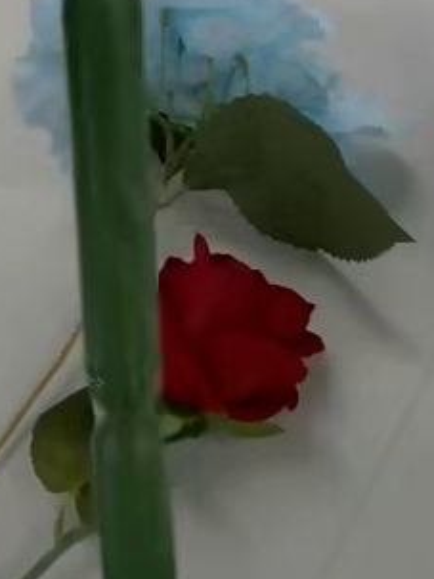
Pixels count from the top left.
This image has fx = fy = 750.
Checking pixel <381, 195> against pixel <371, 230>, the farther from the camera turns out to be pixel <381, 195>.
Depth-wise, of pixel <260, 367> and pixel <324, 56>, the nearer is pixel <260, 367>.
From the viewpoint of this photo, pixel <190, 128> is 34.2 cm away.
